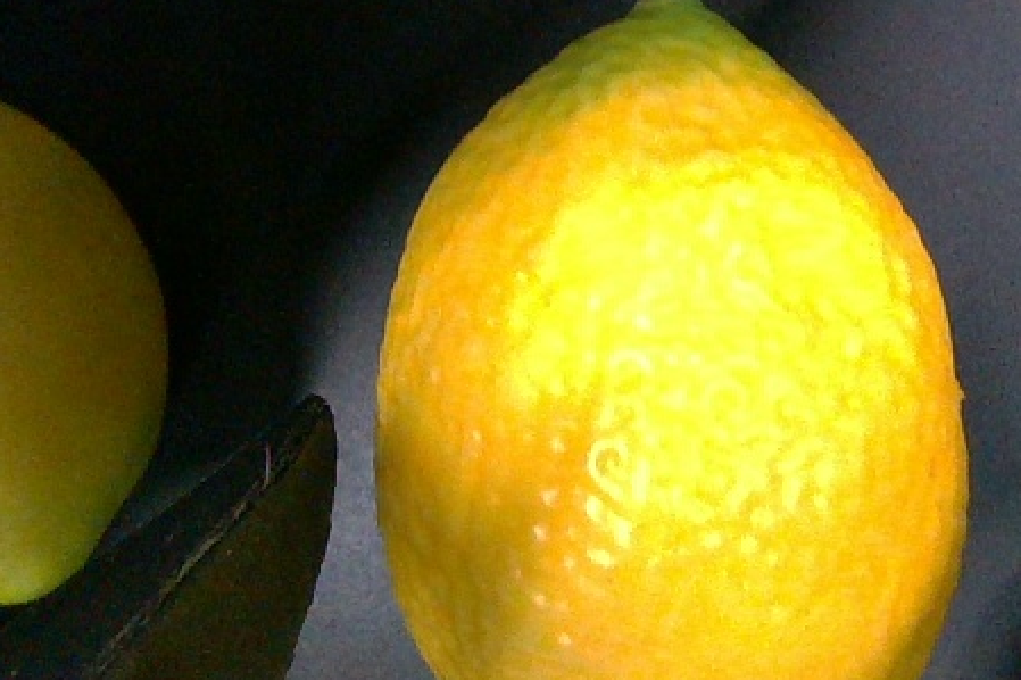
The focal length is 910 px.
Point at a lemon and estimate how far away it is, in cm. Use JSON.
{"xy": [681, 362], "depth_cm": 7.1}
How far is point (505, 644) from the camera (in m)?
0.077
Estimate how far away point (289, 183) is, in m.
0.142
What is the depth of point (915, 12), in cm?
13.2
